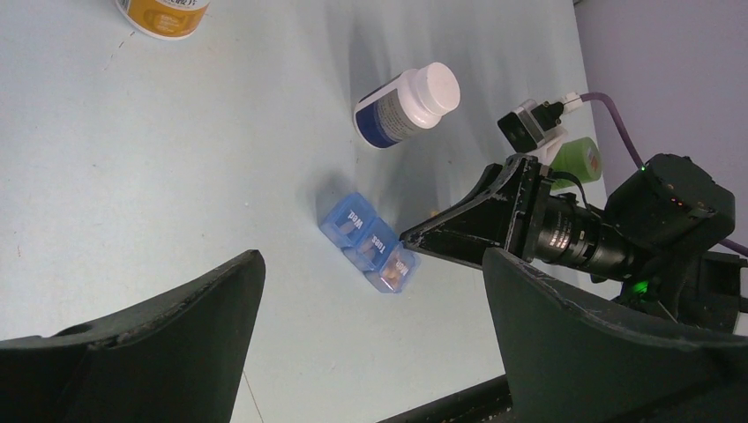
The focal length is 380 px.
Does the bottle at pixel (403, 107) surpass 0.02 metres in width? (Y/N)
Y
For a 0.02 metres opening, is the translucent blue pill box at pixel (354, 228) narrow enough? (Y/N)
N
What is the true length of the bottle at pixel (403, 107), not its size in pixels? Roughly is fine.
About 0.09 metres
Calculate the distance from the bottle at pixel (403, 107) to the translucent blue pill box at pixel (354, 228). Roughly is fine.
About 0.10 metres
